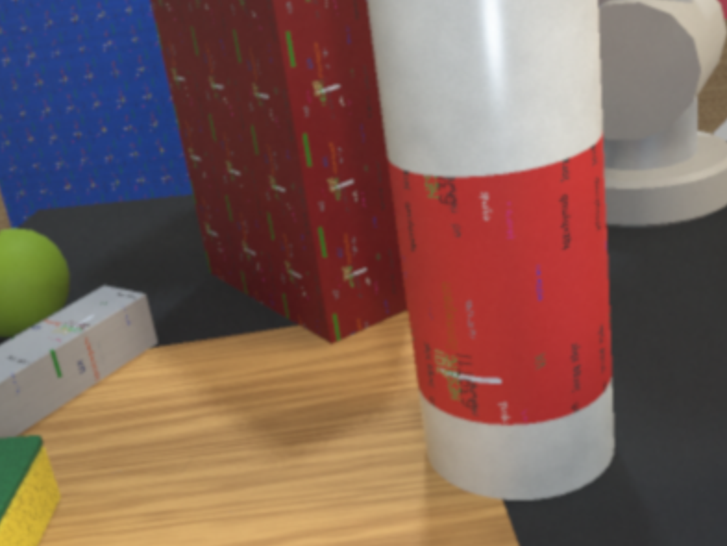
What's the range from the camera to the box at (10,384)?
The box at (10,384) has a depth from the camera of 53.0 cm.
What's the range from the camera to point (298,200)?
Point (298,200) has a depth from the camera of 56.2 cm.
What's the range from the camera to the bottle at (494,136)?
The bottle at (494,136) has a depth from the camera of 36.8 cm.
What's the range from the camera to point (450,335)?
Point (450,335) has a depth from the camera of 41.4 cm.
